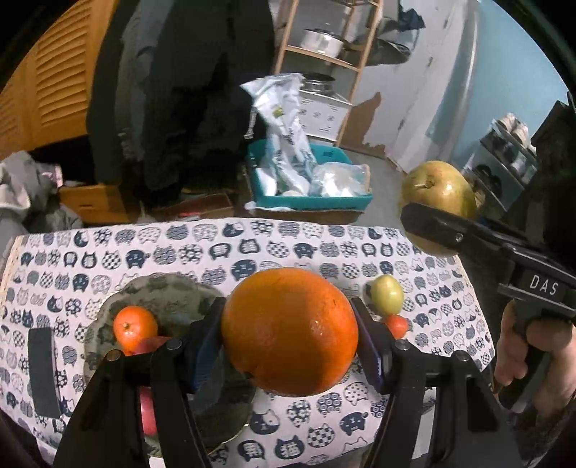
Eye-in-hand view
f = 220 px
measured depth of the spot at 286,149 = 54.0 centimetres
range offset the spot at 172,335 behind the spot at 367,336 = 18.6 centimetres
the spot at 201,153 ↔ the spot at 367,336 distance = 62.1 centimetres
the spot at 286,149 to the spot at 185,353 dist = 55.2 centimetres
